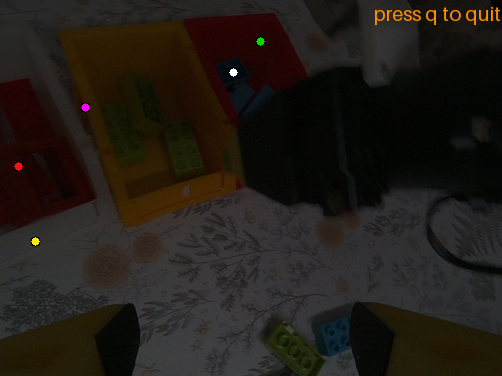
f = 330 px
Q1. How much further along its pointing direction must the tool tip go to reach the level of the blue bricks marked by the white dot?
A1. 369 millimeters

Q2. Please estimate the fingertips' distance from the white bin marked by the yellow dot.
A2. 238 millimeters

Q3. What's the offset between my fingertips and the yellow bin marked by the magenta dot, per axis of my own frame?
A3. left 130 millimeters, then up 23 millimeters, then forward 207 millimeters

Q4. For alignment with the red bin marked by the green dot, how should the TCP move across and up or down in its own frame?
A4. right 24 millimeters, then up 74 millimeters

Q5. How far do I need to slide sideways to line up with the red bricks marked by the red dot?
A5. left 175 millimeters

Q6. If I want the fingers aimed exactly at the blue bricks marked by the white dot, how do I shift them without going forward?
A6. left 8 millimeters, then up 37 millimeters

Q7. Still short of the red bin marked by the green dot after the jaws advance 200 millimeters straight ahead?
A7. yep

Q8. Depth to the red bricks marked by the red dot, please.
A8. 253 millimeters

